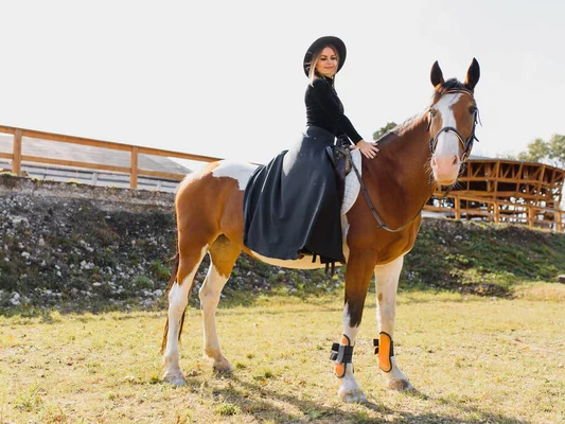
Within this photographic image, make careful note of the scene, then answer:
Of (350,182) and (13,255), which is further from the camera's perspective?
(13,255)

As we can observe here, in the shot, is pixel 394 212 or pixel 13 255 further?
pixel 13 255

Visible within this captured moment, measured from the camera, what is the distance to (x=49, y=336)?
21.5 ft

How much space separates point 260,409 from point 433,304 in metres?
8.84

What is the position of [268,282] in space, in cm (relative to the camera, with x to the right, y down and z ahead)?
(-35, 179, 1215)

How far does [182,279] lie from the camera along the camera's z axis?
4959 mm

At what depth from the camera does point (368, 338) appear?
693cm

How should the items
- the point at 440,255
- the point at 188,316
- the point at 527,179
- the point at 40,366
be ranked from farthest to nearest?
1. the point at 527,179
2. the point at 440,255
3. the point at 188,316
4. the point at 40,366

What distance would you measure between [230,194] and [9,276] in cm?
661

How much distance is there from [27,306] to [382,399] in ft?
23.2

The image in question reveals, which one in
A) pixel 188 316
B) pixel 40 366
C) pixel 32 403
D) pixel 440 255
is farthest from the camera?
pixel 440 255

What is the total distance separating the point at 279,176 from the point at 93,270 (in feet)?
23.9

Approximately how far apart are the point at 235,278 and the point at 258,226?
7.70 meters

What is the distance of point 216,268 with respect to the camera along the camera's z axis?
525cm

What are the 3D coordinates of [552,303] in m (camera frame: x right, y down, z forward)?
(7.11, 2.41, 12.38)

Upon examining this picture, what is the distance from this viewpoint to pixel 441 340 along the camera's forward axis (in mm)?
6697

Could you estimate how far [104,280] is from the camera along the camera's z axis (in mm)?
10164

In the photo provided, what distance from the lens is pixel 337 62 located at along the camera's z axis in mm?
4514

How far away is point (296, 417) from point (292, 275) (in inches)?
367

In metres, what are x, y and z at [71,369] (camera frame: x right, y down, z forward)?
(-2.15, 1.60, 4.94)

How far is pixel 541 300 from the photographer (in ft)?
43.0

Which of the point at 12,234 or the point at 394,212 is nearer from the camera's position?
the point at 394,212

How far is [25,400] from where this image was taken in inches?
148
